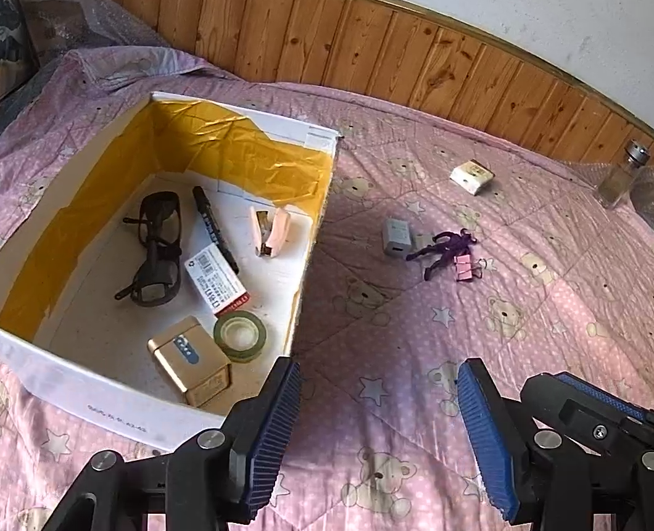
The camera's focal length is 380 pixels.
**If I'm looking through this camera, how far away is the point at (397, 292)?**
Around 41.3 cm.

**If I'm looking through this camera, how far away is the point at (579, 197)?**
Around 71.8 cm.

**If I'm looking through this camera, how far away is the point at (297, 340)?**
Around 34.8 cm.

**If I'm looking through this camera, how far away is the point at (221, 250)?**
Around 38.0 cm.

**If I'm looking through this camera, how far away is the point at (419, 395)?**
Around 33.0 cm.

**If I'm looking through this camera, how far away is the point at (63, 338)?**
Around 28.3 cm.

